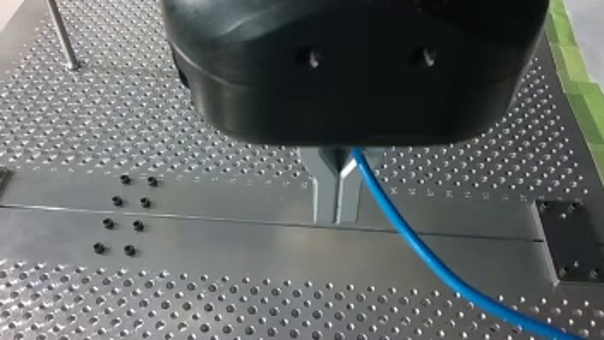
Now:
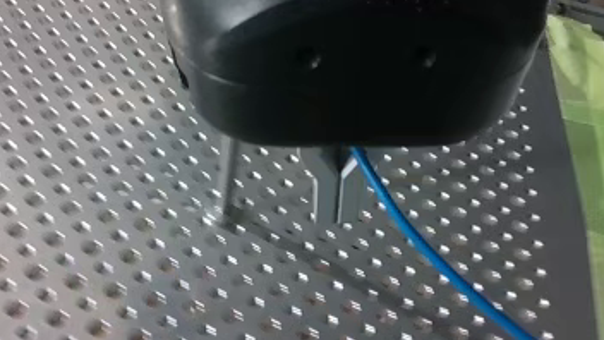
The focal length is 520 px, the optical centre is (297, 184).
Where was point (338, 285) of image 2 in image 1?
out of view
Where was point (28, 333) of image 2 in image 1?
out of view
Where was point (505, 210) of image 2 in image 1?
out of view
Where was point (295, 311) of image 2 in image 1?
out of view
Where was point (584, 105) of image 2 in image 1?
out of view
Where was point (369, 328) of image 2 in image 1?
out of view
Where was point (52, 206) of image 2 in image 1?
out of view
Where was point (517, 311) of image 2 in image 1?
out of view
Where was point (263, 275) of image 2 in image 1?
out of view
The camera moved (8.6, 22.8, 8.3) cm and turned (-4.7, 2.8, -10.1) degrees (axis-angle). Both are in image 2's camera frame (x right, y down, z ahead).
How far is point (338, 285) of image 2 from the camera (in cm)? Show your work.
In image 1: out of view, so can't triangulate
Depth by eye: about 28.8 cm
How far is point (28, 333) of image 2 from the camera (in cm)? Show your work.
In image 1: out of view, so can't triangulate
Depth by eye: about 24.5 cm
